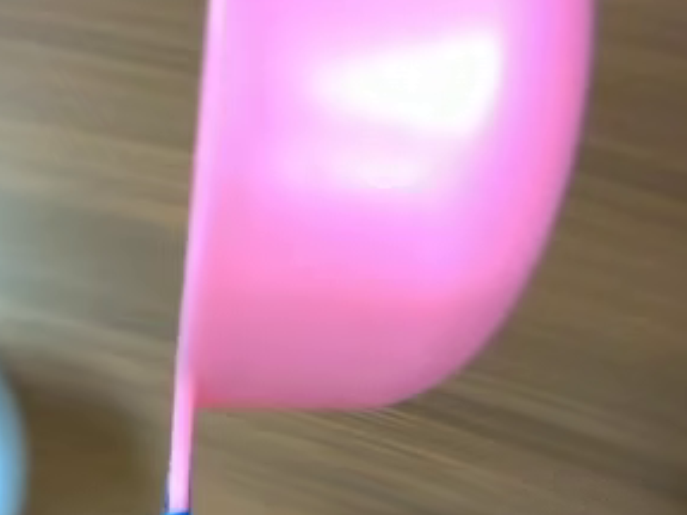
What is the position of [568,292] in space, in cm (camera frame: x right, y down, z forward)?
(9.4, 1.5, 35.9)

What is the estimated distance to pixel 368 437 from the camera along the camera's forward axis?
1.103 ft

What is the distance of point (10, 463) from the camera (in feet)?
1.003

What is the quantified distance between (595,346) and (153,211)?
0.203 m

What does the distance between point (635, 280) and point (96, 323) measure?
23.7 cm

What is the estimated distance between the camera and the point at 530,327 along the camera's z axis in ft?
1.160

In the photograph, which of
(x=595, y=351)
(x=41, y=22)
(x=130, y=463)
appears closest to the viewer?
(x=130, y=463)

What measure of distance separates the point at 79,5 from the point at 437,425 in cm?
27.5

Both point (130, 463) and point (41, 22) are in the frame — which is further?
point (41, 22)

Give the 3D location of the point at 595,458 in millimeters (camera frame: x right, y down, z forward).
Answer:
(100, 82, 338)

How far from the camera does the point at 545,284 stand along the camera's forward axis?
1.180 ft

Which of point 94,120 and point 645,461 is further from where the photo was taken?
point 94,120

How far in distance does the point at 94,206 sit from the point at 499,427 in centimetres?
20.8

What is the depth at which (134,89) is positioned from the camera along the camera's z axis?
0.379 metres

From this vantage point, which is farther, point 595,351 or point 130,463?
point 595,351

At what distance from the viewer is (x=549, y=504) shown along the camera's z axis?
33.2 cm

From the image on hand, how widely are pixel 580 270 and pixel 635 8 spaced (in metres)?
0.132

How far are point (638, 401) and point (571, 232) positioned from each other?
7.6 cm

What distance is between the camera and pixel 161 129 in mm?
373

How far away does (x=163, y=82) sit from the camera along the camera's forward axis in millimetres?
381

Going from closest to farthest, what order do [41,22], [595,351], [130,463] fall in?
[130,463] → [595,351] → [41,22]

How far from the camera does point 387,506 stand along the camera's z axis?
328mm

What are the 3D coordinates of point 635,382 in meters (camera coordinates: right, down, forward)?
(0.118, 0.052, 0.349)
